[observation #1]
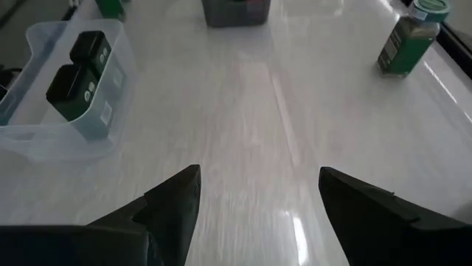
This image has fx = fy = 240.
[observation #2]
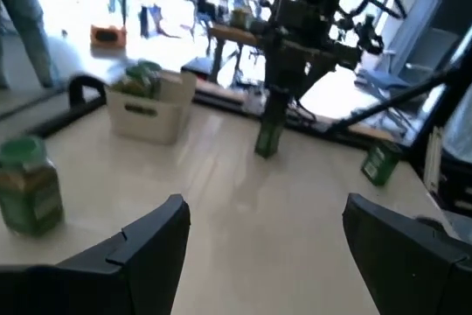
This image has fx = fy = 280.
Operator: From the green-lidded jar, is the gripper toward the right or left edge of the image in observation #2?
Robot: right
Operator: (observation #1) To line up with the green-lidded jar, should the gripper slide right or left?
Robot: right
